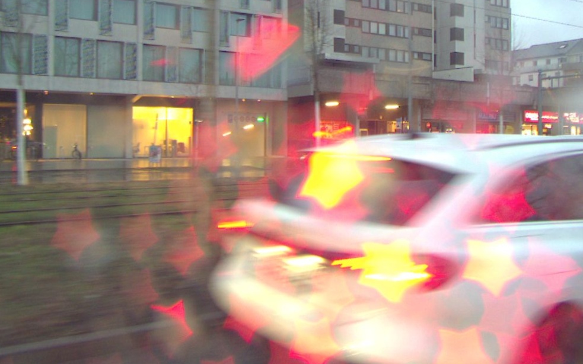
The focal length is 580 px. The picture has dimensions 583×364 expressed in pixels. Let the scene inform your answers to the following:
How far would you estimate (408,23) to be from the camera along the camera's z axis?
68.2 meters

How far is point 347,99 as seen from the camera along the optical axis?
163ft

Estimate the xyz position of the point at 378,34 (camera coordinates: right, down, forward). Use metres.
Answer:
(9.71, -15.96, 65.50)

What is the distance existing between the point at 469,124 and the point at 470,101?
2201mm

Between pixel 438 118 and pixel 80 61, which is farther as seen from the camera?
pixel 438 118

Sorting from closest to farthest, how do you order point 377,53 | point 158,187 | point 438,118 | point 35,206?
point 35,206, point 158,187, point 438,118, point 377,53

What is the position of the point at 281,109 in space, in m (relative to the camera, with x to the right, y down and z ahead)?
(-0.86, -5.45, 45.75)

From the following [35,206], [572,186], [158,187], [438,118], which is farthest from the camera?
[438,118]

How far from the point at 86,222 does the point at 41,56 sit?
98.1ft

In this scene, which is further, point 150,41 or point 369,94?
point 369,94

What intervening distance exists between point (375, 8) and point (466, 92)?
53.6 ft

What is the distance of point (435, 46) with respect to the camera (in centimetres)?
7091

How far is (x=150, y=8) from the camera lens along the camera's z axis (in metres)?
37.9

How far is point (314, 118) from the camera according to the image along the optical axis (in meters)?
20.5

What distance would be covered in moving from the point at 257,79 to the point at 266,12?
16.5 ft

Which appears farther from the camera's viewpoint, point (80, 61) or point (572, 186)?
point (80, 61)

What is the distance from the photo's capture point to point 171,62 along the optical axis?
3906 cm

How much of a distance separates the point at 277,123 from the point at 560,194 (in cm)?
4305

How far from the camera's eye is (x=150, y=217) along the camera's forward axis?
28.3 ft

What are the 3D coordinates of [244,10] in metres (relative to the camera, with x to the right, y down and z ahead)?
(-3.52, -12.26, 42.40)

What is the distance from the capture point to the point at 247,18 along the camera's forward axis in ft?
139

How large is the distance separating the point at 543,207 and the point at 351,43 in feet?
205

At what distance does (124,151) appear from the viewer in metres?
39.5
